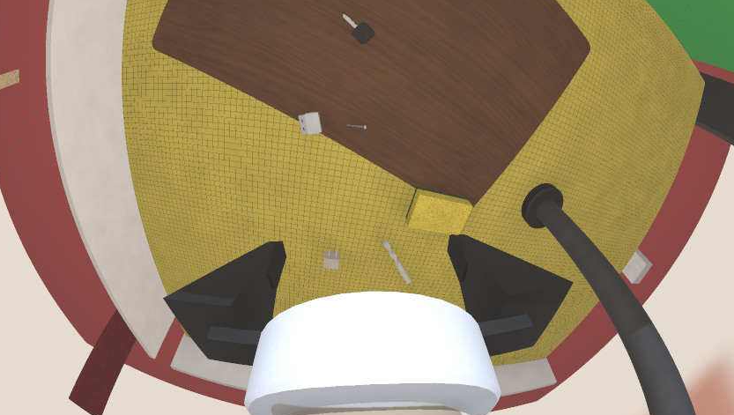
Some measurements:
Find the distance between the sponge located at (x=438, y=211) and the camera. 42.2 cm
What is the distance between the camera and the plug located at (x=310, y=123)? 36.7 cm
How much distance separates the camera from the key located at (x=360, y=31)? 30.8 cm
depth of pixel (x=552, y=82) 33.9 cm
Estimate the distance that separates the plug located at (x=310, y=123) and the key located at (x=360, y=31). 14.5 cm
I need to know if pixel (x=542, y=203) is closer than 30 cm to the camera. no
